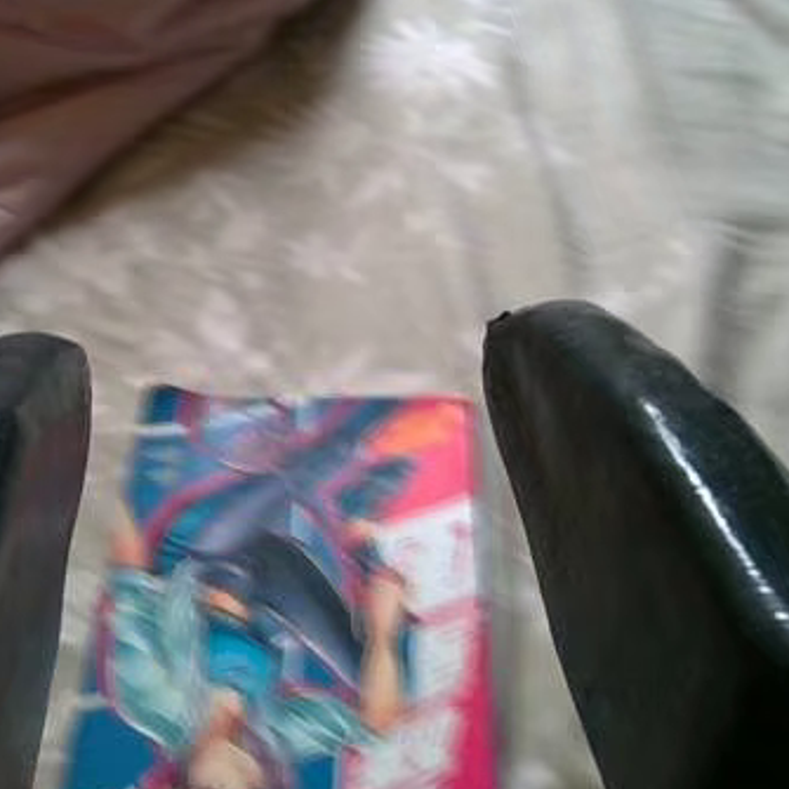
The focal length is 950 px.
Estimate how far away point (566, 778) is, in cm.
33.1
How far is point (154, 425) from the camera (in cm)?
43.2
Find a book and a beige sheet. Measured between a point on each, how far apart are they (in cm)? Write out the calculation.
Book: at (281, 731), depth ≈ 33.8 cm
Beige sheet: at (686, 60), depth ≈ 61.7 cm
Gap across the image ≈ 41.4 cm
Depth gap = 61.7 − 33.8 = 27.9 cm
Distance = √(gap across the image² + depth gap²) = √(41.4² + 27.9²) = 49.9 cm
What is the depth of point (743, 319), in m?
0.468
